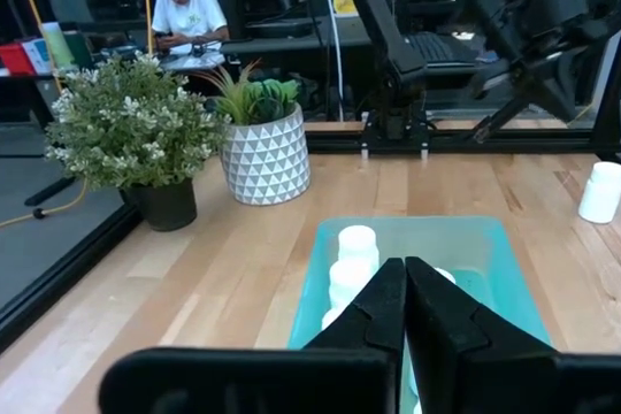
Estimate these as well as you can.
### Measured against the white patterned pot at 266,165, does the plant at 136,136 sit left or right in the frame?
left

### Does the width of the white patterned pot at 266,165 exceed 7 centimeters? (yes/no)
Yes

